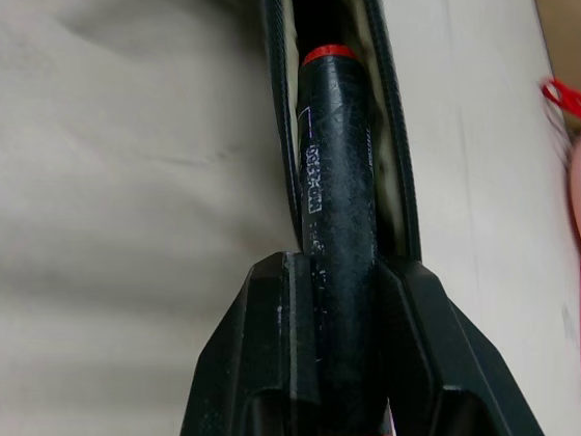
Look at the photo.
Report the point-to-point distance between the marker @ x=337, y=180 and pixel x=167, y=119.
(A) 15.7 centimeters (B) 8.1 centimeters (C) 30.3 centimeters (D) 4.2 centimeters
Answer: (B) 8.1 centimeters
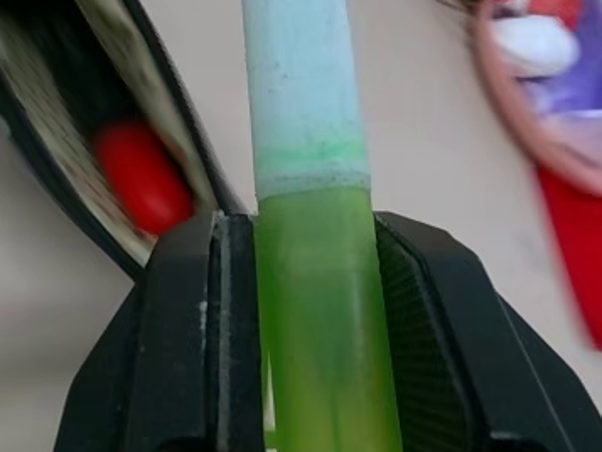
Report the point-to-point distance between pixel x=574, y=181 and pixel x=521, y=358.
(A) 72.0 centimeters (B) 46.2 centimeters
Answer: (B) 46.2 centimeters
